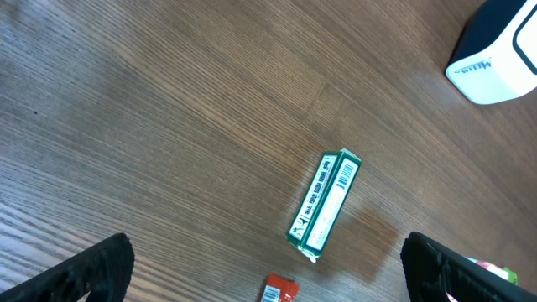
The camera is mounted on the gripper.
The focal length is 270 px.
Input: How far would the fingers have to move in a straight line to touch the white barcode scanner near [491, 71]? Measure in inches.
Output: 14.0in
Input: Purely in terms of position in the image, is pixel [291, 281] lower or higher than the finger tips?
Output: lower
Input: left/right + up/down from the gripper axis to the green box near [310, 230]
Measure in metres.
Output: right: 0.037m, down: 0.093m
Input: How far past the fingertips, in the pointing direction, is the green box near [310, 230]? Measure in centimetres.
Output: 11.1cm
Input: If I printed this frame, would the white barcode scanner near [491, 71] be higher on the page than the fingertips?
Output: yes
